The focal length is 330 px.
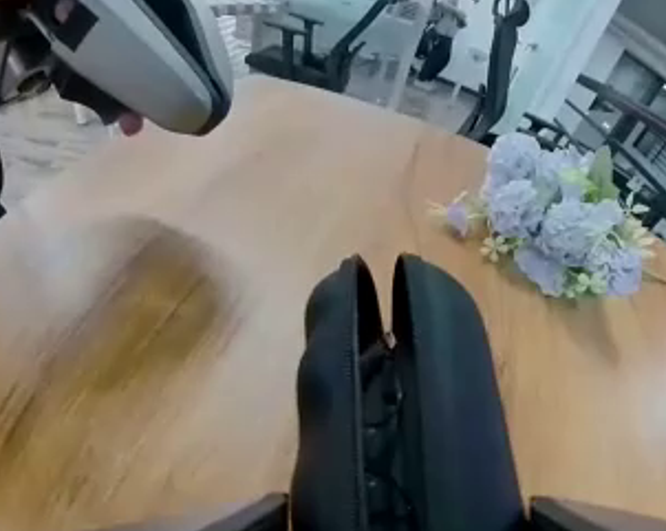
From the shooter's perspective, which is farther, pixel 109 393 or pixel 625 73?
pixel 625 73

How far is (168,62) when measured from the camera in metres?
0.122

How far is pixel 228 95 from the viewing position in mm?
146

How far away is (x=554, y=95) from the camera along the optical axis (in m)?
1.860

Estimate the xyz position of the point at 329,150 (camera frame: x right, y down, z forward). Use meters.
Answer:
(-0.005, -0.112, 0.328)

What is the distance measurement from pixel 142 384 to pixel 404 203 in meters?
0.231

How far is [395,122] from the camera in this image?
0.429 m

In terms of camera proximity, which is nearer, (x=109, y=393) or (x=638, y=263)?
(x=109, y=393)

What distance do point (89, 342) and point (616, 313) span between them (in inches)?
15.29

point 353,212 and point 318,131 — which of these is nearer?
point 353,212

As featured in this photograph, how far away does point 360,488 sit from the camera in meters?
0.080

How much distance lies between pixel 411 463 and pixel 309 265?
14.3 cm

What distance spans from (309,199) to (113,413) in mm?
191

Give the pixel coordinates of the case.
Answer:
(406, 426)

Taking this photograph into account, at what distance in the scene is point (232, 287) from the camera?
0.189 m

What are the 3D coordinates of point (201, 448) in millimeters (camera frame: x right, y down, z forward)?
(-57, 73, 124)

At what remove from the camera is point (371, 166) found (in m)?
0.321

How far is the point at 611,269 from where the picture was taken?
183 millimetres
